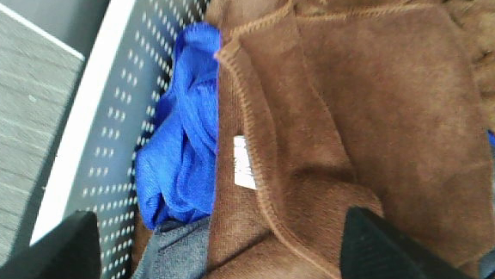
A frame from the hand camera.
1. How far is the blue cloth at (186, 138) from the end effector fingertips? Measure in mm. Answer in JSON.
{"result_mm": 158}
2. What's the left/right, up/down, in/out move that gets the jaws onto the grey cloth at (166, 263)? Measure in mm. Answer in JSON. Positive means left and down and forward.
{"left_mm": 30, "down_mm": 94, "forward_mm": 109}
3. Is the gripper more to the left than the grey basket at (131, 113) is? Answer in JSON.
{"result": false}
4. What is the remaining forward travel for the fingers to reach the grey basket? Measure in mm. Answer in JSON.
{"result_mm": 125}
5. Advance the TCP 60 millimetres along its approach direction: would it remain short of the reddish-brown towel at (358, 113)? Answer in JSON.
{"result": true}
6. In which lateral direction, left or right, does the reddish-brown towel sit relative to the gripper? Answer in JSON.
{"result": "right"}
